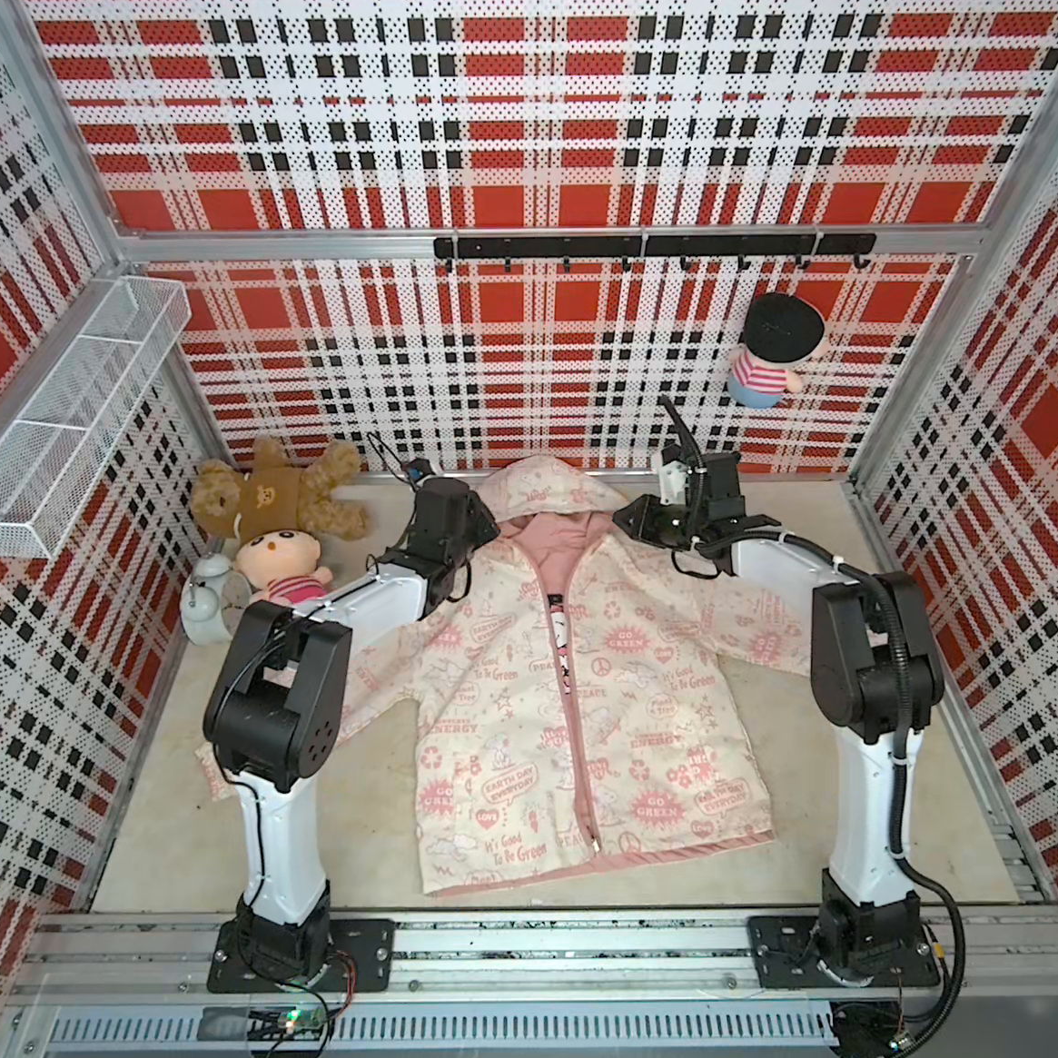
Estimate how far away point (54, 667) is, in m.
0.812
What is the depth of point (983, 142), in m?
0.838
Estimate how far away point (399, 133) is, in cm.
82.2
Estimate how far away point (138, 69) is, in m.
0.769
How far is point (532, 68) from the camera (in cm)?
76.9
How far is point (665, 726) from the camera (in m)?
0.926
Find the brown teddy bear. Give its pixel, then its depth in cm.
(273, 494), 109.1 cm
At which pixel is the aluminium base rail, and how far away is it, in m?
(149, 973), 0.740 m
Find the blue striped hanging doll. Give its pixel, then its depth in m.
(780, 330), 0.940 m
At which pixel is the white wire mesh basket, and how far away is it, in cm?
(24, 499), 69.5 cm
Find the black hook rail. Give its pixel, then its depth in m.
(566, 249), 0.904 m
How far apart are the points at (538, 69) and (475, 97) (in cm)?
8.0
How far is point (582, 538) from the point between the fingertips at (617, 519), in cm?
11.3
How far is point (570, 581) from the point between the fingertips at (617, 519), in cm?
12.7
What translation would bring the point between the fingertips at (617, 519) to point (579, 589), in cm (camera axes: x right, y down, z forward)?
-5.4, 11.2, 4.0
